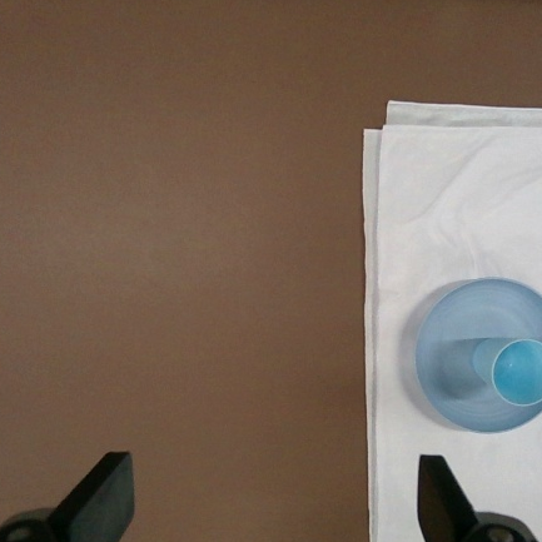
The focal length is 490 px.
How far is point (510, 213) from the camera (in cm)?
62.2
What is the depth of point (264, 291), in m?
0.621
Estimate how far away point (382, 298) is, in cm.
62.4
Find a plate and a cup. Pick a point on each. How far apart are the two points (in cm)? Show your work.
Plate: at (457, 357), depth ≈ 62.5 cm
Cup: at (525, 371), depth ≈ 58.6 cm
Gap in the image plane ≈ 7.1 cm
Depth gap = 62.5 - 58.6 = 3.9 cm
Straight-line distance = √(gap in the image plane² + depth gap²) = √(7.1² + 3.9²) = 8.1 cm
